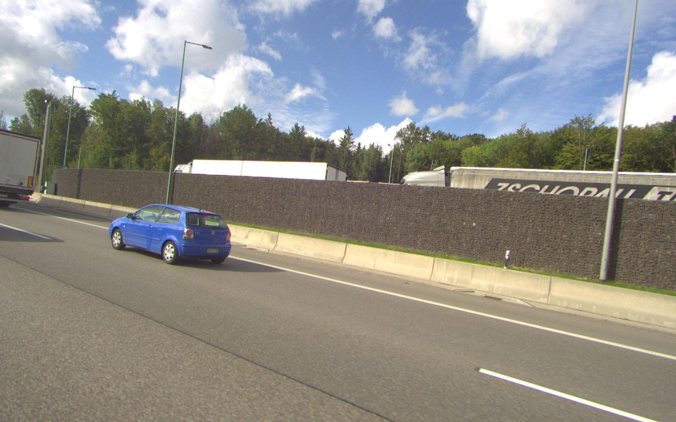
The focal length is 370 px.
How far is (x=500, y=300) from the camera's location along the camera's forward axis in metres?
10.6

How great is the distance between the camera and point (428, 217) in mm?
16580

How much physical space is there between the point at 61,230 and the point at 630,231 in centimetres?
2011

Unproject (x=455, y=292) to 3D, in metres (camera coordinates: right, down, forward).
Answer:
(3.47, 2.33, 10.78)

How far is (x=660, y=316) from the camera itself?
29.9ft

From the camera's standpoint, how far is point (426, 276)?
12395mm

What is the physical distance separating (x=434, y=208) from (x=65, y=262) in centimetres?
1323

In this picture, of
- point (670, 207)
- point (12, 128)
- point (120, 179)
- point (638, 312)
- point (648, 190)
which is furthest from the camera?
point (120, 179)

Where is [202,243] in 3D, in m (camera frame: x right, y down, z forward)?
(-3.14, 0.72, 8.70)

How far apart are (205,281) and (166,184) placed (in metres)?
22.1

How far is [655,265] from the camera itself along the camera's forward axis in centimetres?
1215

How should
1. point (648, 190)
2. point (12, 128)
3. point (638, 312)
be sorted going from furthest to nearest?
point (12, 128) > point (648, 190) > point (638, 312)

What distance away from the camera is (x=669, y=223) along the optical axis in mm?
12080

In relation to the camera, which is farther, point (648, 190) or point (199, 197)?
point (199, 197)

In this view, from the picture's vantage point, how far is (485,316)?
7789mm

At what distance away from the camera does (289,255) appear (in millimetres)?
14877

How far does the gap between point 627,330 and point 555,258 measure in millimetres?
5765

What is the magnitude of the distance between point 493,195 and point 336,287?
30.1ft

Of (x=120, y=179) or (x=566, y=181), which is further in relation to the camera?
(x=120, y=179)

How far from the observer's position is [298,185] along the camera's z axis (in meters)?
20.7

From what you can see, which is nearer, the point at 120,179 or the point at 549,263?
the point at 549,263

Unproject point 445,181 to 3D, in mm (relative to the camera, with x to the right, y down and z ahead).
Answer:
(5724, -1512, 19629)

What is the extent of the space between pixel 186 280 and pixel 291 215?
13.4m
